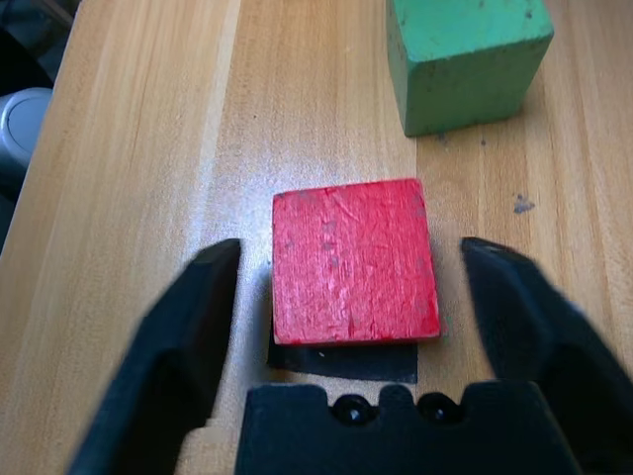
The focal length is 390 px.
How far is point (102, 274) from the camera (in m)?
0.152
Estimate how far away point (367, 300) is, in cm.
9.7
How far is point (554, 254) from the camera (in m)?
0.126
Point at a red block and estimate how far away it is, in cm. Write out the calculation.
Pixel: (353, 259)
Edge pixels: (272, 272), (432, 258)
Size in the image = √((432 - 272)² + (272 - 258)²) = 161 px
Actual size ≈ 4.1 cm
Distance = focal length · actual size / size in the image = 390 · 4.1 / 161 = 9.9 cm
